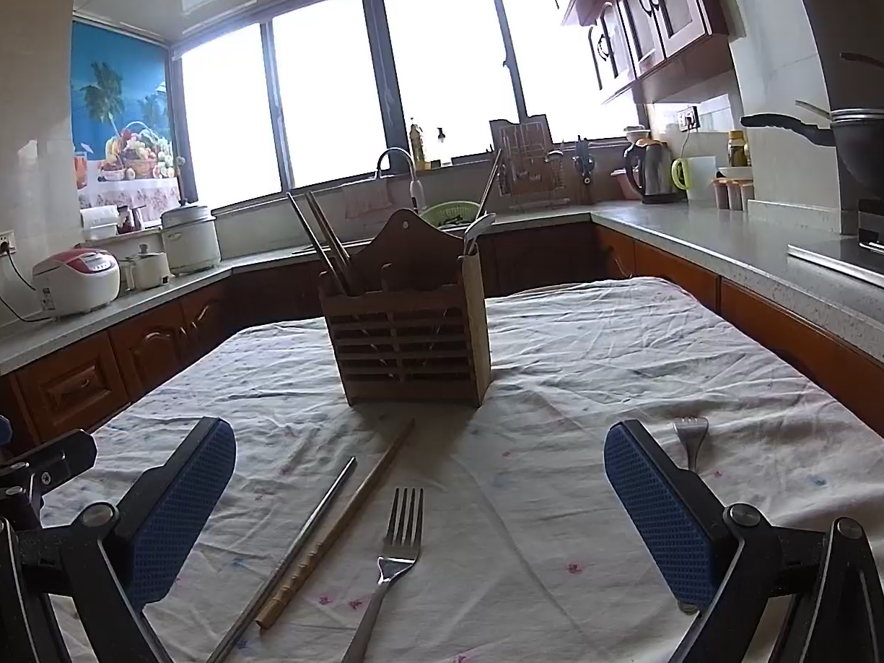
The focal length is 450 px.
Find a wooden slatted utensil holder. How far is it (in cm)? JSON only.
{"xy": [401, 341], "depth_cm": 41.1}
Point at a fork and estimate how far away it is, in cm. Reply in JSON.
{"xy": [401, 543], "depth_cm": 23.7}
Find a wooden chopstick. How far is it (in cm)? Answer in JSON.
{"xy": [273, 609], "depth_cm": 18.5}
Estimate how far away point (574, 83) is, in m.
2.031
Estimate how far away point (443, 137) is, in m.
2.055
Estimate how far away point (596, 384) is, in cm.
38.8
